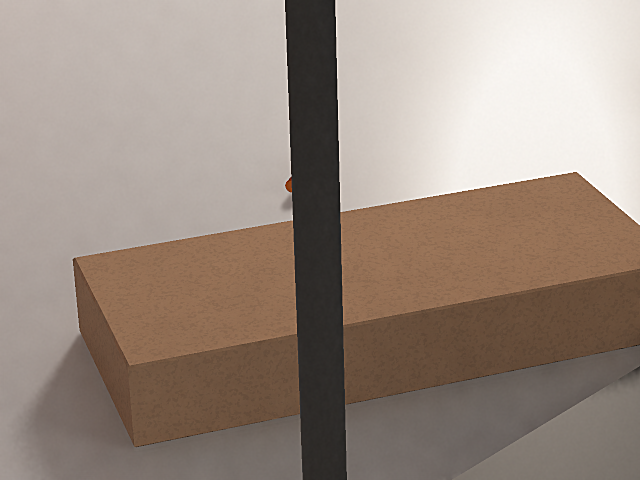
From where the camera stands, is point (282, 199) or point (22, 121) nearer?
point (282, 199)

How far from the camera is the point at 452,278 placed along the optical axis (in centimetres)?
65.7

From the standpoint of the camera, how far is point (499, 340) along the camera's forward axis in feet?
2.138

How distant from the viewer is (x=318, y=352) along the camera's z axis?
504mm

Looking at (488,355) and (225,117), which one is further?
(225,117)

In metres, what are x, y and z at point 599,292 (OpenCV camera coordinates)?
(0.100, 0.019, 0.657)

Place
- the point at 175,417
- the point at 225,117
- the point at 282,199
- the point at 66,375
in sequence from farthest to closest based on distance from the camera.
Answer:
the point at 225,117 → the point at 282,199 → the point at 66,375 → the point at 175,417

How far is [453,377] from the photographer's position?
0.652 metres

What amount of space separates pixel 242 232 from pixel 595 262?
13.4 centimetres

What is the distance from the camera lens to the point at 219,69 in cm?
94.4

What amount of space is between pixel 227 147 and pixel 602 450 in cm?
31.5

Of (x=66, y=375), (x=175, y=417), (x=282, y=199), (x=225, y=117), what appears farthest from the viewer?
(x=225, y=117)

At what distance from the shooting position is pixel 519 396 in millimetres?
644

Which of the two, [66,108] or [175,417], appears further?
[66,108]

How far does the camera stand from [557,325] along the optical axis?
0.657 m

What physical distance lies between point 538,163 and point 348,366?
0.224 meters

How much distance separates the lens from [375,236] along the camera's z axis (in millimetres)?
689

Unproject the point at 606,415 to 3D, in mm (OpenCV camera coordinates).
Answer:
(95, 58, 608)

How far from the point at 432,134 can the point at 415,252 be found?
191 millimetres

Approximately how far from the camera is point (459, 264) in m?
0.667

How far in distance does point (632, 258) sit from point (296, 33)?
24.3cm

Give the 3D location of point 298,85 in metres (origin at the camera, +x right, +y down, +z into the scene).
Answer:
(-0.006, -0.040, 0.470)

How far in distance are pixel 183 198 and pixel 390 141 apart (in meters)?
0.109
